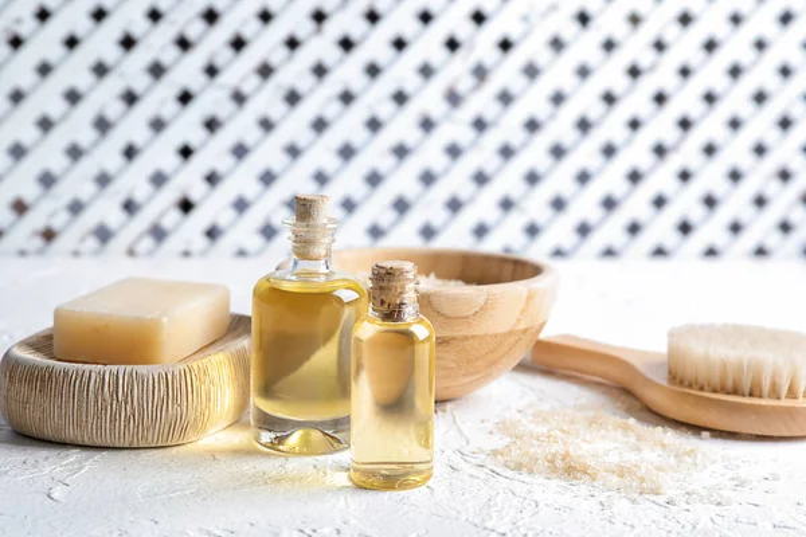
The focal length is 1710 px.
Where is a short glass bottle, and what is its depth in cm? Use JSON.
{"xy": [305, 341], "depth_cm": 77.3}
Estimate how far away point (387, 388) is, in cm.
73.9
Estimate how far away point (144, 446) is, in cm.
78.7
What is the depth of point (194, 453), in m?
0.788
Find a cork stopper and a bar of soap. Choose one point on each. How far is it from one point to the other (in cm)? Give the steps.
Cork stopper: at (312, 227), depth ≈ 77.1 cm
Bar of soap: at (141, 322), depth ≈ 78.2 cm
Difference across the image ≈ 9.0 cm
Depth difference = 78.2 − 77.1 = 1.1 cm
Total distance = √(difference across the image² + depth difference²) = √(9.0² + 1.1²) = 9.1 cm
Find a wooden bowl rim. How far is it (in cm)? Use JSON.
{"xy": [536, 278], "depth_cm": 83.9}
